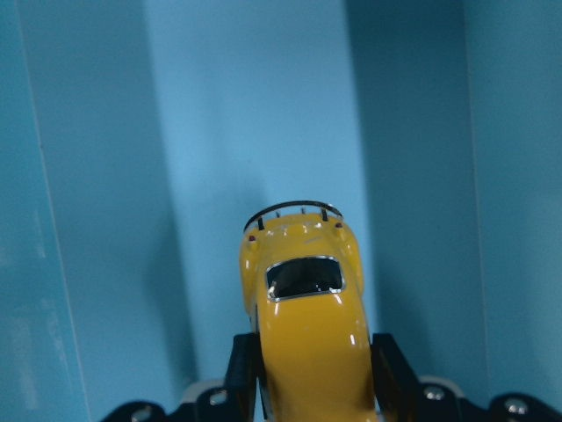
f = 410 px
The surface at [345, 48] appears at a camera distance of 20.5 cm.
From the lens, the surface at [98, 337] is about 21.4 cm away.
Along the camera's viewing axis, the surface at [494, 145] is 20.1 cm out.
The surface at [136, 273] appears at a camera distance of 21.2 cm.
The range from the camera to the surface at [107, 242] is 20.9 cm.
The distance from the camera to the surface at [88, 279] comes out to 21.0 cm.
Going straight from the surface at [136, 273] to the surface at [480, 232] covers 18.4 cm.
